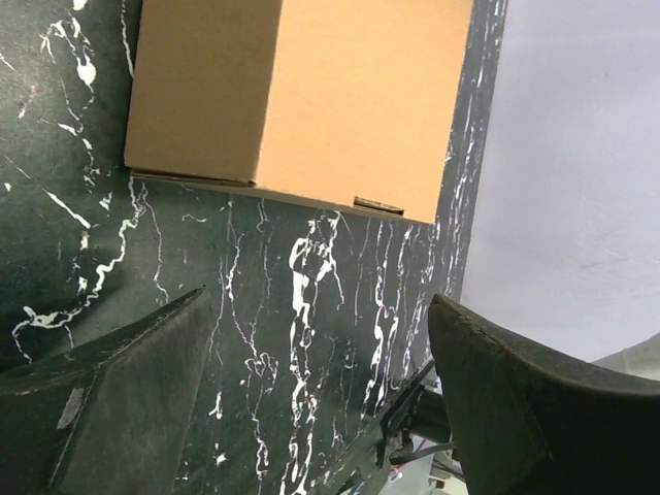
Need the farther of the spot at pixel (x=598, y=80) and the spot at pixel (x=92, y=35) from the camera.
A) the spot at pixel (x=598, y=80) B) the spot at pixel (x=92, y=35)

A) the spot at pixel (x=598, y=80)

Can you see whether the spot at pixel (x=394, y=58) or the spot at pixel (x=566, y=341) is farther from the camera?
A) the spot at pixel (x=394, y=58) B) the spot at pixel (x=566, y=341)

B) the spot at pixel (x=566, y=341)

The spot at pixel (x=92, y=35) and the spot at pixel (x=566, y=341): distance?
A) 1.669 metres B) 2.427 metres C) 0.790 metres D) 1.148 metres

C) 0.790 metres

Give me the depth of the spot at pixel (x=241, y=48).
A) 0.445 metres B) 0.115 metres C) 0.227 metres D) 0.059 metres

B) 0.115 metres

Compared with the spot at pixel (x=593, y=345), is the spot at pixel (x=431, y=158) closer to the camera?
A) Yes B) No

A) Yes

